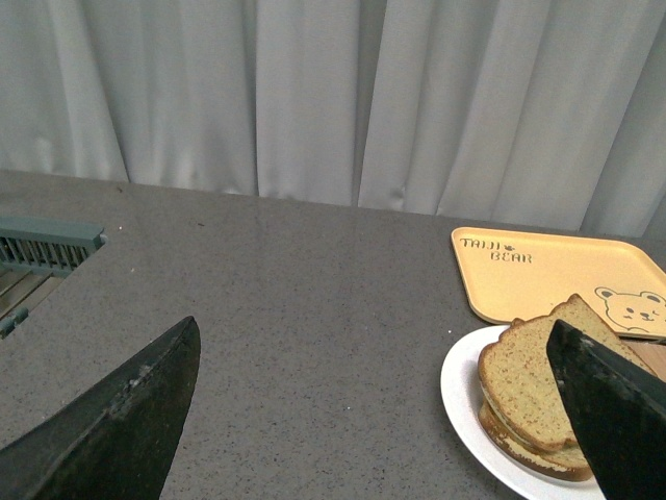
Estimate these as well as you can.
Along the approach direction, how far is the slice at pixel x=516, y=377 past the fingertips (cm)? Digits only.
18.8
How much should the claw move across and up or down to aim at the slice at pixel x=516, y=377 (cm)? Digits only. Positive means left and up.
-15.5, -21.3
Find the offset of the plate at pixel x=461, y=388 from the fingertip point, expressed in the gripper frame. Give it in cm. Digits only. Count left and up and forward as positive.
-11.4, -24.2, 20.3
